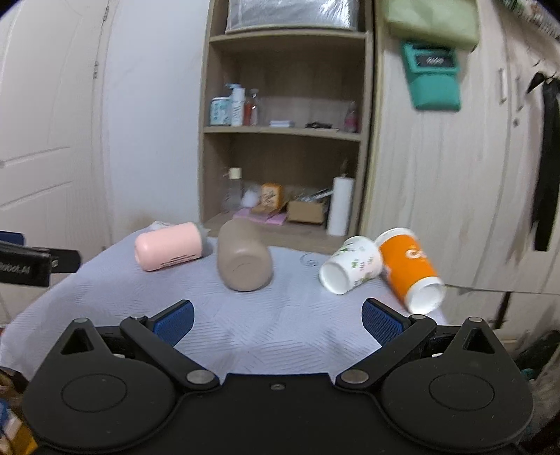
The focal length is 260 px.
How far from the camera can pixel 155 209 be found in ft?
4.240

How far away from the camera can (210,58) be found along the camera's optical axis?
0.639 m

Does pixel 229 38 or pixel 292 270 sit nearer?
pixel 292 270

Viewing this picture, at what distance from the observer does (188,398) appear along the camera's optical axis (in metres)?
0.048

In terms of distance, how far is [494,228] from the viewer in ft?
1.786

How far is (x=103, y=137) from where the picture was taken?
115.6 cm

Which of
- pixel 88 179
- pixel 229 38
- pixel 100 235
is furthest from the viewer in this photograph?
pixel 100 235

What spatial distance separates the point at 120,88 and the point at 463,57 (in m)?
1.536

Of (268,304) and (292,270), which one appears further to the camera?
(292,270)

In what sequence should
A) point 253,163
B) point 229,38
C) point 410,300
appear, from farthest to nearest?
point 253,163 > point 229,38 > point 410,300

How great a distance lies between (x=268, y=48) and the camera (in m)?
0.689

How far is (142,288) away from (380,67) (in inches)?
26.91

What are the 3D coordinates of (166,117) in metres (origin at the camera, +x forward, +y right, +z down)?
(1.083, -0.547, -0.610)

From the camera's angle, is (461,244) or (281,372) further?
(461,244)

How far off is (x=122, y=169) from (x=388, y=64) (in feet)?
4.501

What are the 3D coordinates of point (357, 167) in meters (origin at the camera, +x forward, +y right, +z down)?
(0.674, 0.219, -0.207)

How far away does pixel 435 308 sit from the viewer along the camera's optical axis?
12.61 inches

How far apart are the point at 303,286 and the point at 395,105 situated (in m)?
0.480

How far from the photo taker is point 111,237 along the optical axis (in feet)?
4.585

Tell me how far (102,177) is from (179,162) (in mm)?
549

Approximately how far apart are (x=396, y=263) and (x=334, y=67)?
791 mm

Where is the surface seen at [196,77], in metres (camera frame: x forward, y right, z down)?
(0.982, -0.373, -0.757)

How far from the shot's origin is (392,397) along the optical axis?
0.152ft
